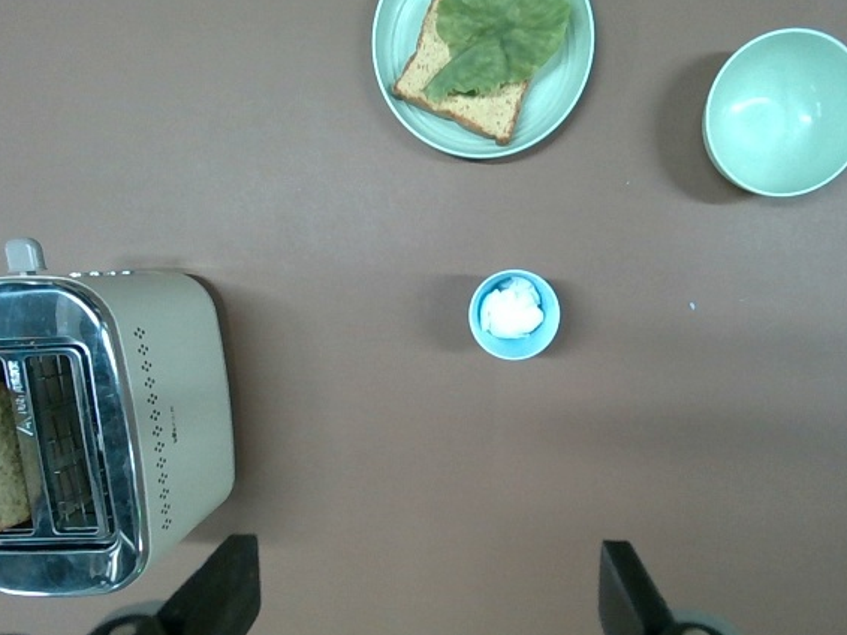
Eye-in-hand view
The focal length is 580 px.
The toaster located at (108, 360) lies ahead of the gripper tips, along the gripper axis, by 10.2 inches.
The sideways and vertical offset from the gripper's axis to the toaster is 9.9 inches left and 1.3 inches up.
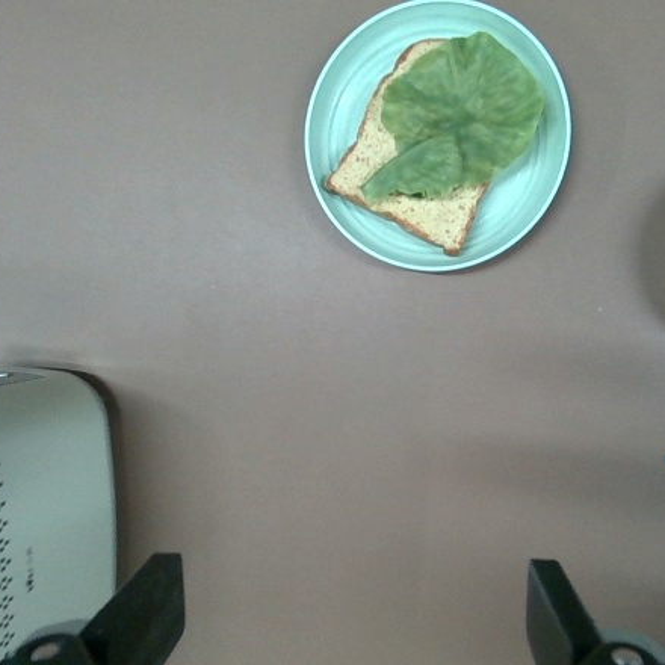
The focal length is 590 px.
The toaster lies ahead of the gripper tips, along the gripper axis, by 8.7 inches.
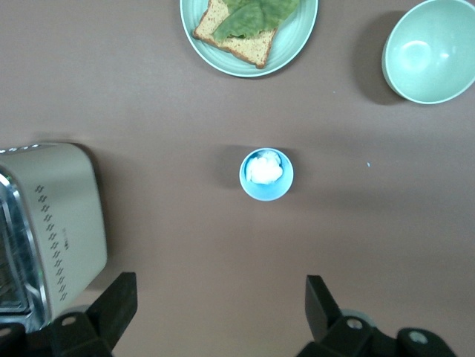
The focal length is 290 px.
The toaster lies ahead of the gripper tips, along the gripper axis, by 8.4 inches.
